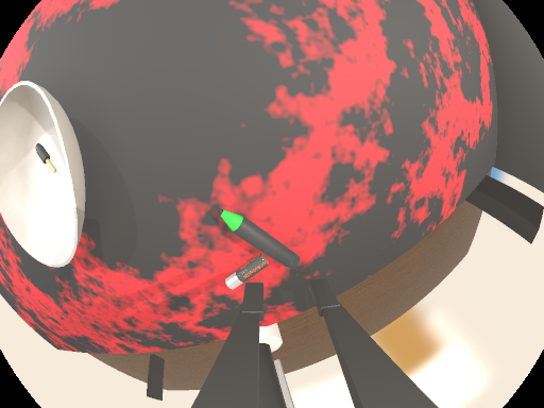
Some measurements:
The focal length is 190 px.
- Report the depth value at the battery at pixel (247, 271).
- 18.2 cm.
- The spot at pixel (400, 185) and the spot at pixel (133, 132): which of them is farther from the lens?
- The spot at pixel (400, 185).
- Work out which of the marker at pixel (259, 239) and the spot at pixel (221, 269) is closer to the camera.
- The marker at pixel (259, 239).
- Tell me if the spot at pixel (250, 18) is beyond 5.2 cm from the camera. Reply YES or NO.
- YES.
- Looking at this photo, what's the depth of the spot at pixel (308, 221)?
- 18.8 cm.
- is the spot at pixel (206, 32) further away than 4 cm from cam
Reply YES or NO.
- YES.
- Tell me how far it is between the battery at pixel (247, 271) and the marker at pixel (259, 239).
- 4.4 cm.
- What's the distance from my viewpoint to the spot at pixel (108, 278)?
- 16.4 cm.
